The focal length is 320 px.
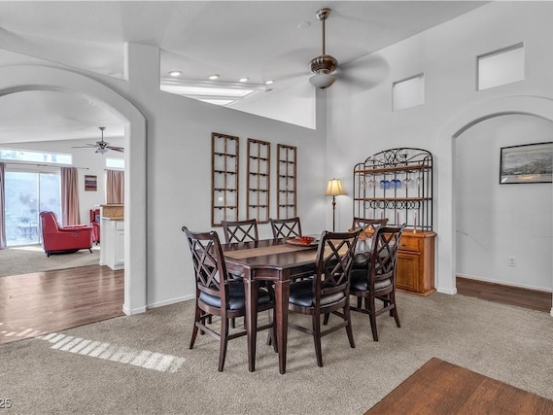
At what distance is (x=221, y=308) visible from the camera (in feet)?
7.53

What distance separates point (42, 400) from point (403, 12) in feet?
15.7

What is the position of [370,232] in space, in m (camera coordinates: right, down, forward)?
(1.24, 0.33, 4.22)

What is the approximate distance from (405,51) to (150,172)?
3.74 meters

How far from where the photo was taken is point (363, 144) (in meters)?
4.94

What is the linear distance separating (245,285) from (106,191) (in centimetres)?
892

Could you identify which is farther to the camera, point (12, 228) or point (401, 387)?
point (12, 228)

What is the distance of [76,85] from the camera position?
2.93 meters

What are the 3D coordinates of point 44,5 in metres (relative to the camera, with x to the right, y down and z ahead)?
(-2.03, -1.77, 2.71)

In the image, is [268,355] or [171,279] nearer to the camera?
[268,355]

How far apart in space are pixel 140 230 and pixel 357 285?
2315mm

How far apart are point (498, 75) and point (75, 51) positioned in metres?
5.43

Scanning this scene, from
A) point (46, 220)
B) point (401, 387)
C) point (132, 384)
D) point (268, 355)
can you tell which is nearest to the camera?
point (401, 387)

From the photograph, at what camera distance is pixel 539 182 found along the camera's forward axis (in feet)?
13.7

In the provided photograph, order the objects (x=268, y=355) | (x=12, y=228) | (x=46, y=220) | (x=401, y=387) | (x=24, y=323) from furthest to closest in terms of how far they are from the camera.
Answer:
(x=12, y=228), (x=46, y=220), (x=24, y=323), (x=268, y=355), (x=401, y=387)

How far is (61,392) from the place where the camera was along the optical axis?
1950 mm

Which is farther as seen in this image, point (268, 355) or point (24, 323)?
point (24, 323)

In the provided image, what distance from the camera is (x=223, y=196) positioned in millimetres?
4184

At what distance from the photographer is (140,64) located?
346cm

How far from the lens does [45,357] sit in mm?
2379

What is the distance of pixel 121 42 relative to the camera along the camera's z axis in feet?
11.2

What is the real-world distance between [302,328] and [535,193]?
3.84 meters

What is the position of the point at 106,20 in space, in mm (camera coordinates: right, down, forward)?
(-1653, -1812, 3022)
